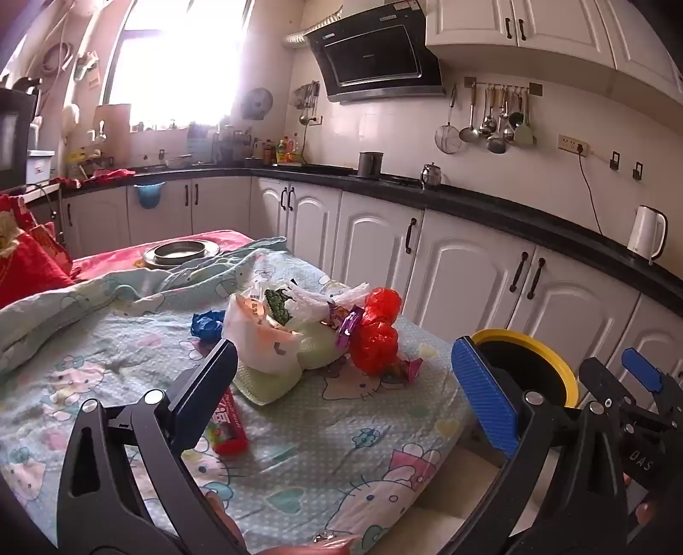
The point at (242, 399) is how far from the camera (centimeters)? Use a full sentence.
=> The point at (242, 399) sits 23.5 cm from the camera.
The cartoon-print cloth @ (342, 448) is how far from the camera (centimeters)? Use a full sentence.
=> The cartoon-print cloth @ (342, 448) sits 19.8 cm from the camera.
The point at (269, 175) is how far from the camera (centimeters)? Use a full sentence.
=> The point at (269, 175) sits 144.1 cm from the camera.
The point at (214, 96) is how far from the camera (centimeters)? Use a full sentence.
=> The point at (214, 96) sits 159.7 cm from the camera.
The point at (182, 301) is how far from the camera (centimeters)? Use a full sentence.
=> The point at (182, 301) sits 36.6 cm from the camera.
The point at (454, 433) is how far from the camera (centimeters)? Use a full sentence.
=> The point at (454, 433) sits 22.7 cm from the camera.
